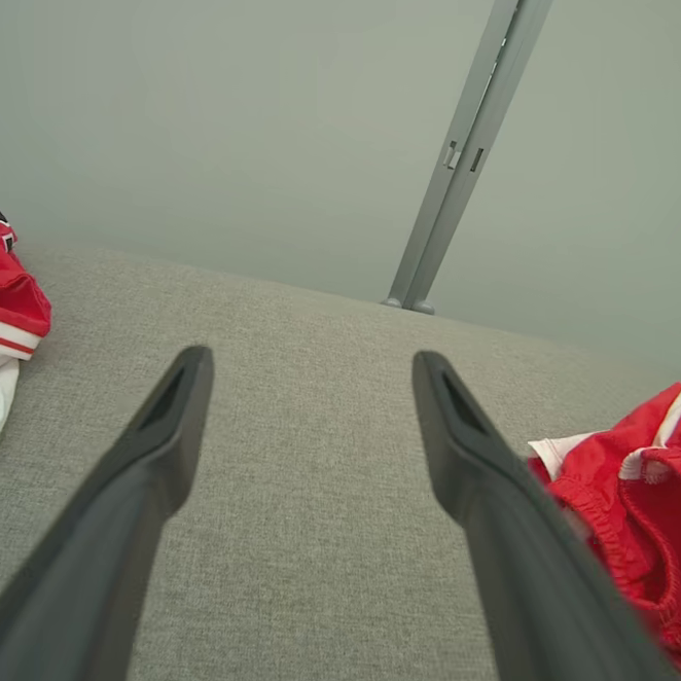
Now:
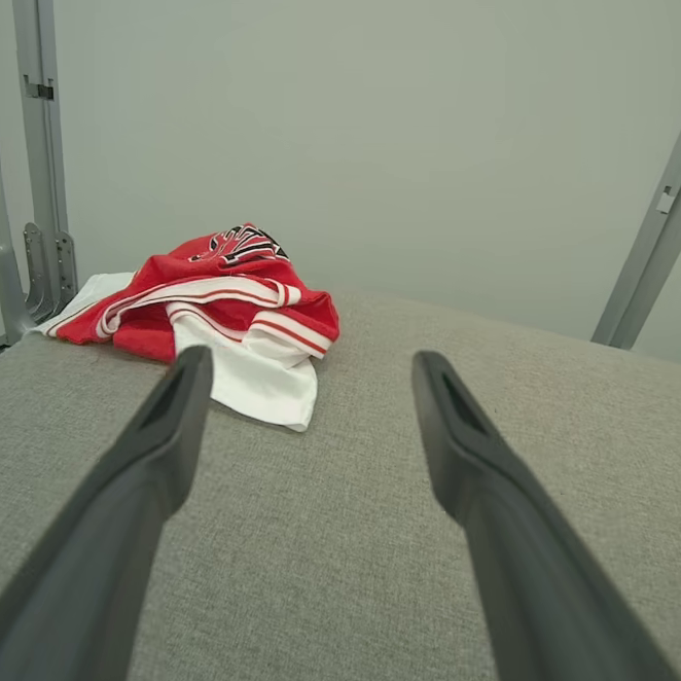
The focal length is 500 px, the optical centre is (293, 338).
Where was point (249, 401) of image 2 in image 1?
out of view
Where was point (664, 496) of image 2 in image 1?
[413, 484]
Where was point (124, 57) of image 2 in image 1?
out of view
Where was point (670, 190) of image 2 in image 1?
[455, 145]
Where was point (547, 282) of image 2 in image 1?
[346, 236]
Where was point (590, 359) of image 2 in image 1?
[367, 326]
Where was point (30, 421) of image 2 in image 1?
out of view
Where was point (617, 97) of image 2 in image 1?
[405, 42]
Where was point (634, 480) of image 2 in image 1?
[385, 470]
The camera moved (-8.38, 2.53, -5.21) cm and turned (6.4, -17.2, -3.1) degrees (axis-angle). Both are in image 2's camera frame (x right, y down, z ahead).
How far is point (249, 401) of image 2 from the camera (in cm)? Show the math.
Same point in image 1: out of view, so can't triangulate
Depth: about 32.5 cm
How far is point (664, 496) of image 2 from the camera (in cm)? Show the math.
Same point in image 1: (413, 484)
Lens distortion: too large to triangulate
Depth: about 30.5 cm
